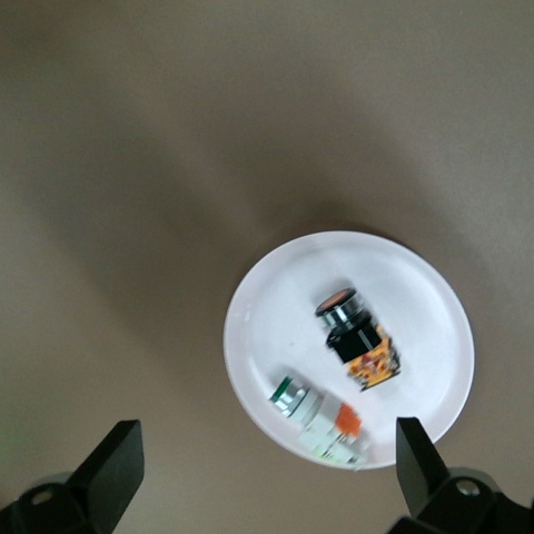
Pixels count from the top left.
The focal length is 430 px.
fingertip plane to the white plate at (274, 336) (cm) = 17.9
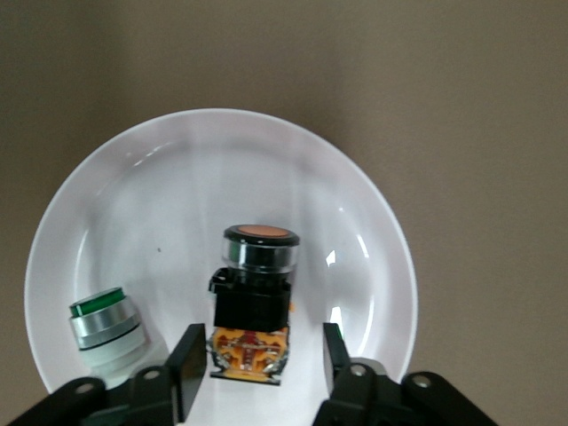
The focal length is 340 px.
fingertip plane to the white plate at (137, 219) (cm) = 1.5
